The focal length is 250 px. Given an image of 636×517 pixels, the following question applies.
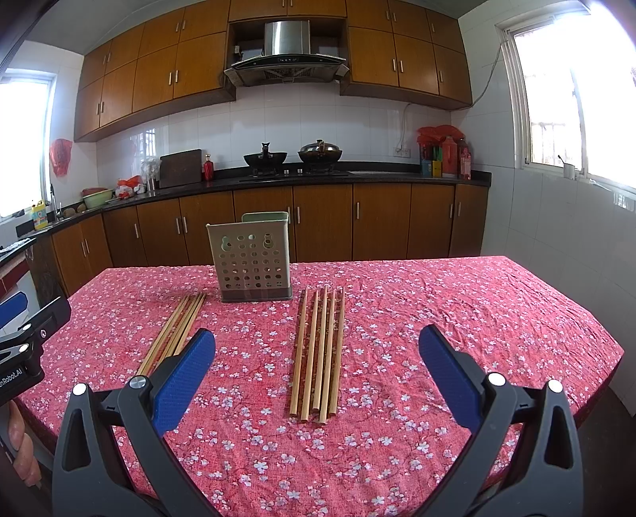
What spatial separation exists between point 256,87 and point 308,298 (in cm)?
199.2

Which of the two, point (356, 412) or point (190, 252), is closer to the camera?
point (356, 412)

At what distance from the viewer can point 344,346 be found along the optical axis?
0.307m

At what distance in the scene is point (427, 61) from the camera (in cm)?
134.0

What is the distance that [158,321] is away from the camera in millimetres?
345

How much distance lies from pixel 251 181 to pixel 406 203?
40.32 inches

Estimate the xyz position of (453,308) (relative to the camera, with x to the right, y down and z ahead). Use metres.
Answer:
(0.237, 0.086, 0.376)

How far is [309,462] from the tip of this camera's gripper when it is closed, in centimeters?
14.4

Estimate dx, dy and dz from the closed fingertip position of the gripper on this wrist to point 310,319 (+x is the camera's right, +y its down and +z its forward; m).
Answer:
(-0.013, 0.056, 0.241)

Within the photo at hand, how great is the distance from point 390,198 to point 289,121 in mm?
1051

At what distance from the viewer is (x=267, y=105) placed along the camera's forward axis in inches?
67.49

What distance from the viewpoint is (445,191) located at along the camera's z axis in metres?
1.550

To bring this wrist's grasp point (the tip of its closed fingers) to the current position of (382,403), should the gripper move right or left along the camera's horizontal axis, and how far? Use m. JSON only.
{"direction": "right", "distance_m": 0.067}

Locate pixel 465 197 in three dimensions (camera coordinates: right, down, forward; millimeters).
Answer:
(1117, -465, 1574)

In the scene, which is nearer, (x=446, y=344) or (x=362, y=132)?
(x=446, y=344)

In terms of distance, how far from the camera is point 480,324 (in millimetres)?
321

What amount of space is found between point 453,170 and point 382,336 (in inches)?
74.13

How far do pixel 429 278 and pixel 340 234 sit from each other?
1135 mm

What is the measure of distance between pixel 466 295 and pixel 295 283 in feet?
1.117

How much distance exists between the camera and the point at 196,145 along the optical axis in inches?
69.15

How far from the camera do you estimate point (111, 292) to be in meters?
0.422

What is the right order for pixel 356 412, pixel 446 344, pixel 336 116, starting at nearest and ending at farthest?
1. pixel 446 344
2. pixel 356 412
3. pixel 336 116

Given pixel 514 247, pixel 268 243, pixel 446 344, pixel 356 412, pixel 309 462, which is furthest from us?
pixel 514 247

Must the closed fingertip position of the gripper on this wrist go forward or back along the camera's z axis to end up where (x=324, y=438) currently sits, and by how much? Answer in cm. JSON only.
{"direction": "forward", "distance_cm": 5.4}

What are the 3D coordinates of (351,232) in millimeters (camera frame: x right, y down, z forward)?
(219, -172, 1600)

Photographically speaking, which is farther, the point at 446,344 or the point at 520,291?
the point at 520,291

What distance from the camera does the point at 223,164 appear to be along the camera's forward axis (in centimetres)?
184.9
